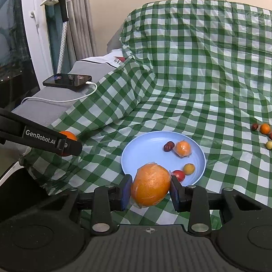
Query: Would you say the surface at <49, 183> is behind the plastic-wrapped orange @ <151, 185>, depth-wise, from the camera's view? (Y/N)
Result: Y
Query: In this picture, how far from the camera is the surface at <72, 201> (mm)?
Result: ~77 millimetres
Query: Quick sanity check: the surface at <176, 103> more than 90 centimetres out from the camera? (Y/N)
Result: N
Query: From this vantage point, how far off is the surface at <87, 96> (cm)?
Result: ~45.0 centimetres
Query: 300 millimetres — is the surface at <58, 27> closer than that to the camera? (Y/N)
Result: N
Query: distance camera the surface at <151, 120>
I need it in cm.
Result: ~53.5 centimetres
